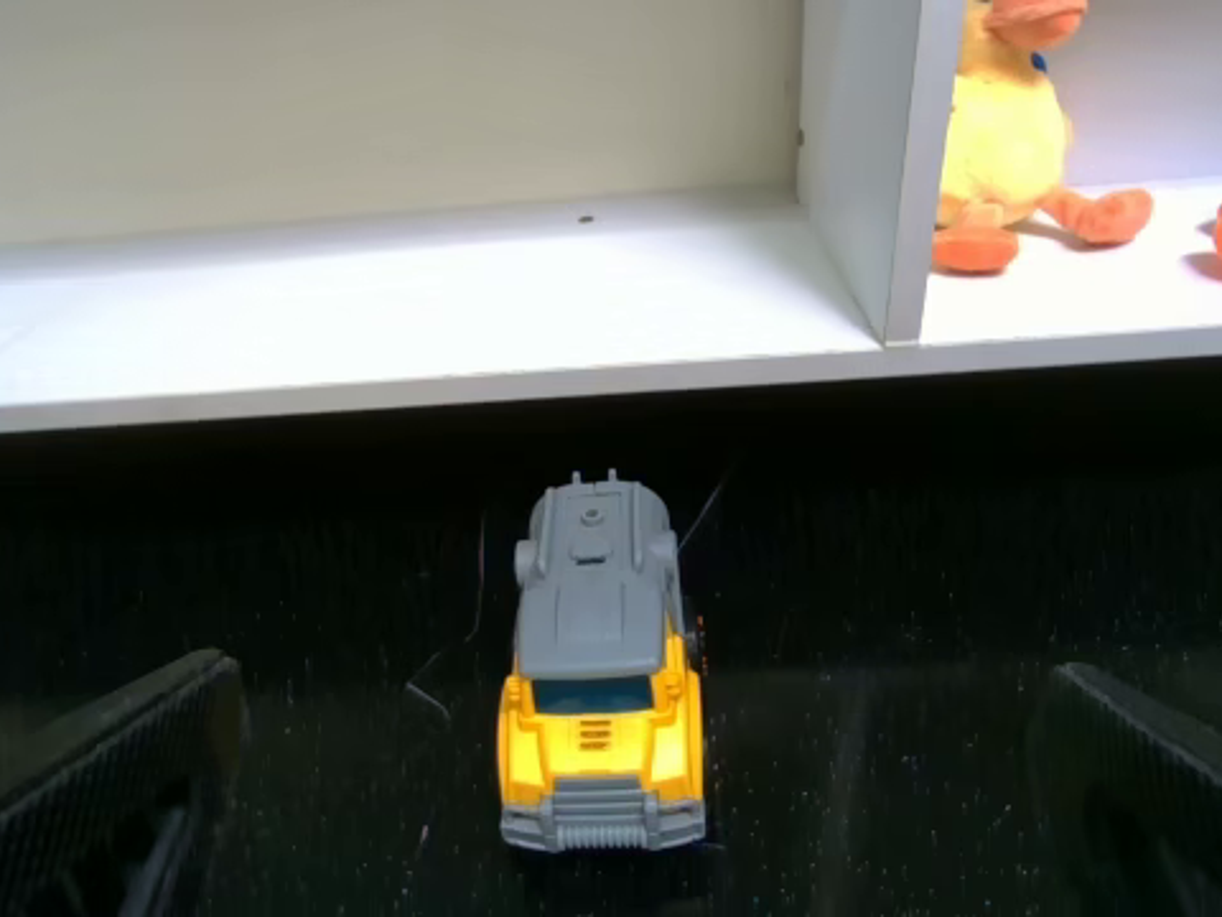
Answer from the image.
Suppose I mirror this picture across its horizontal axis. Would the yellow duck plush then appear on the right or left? right
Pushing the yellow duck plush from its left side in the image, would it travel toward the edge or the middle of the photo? the edge
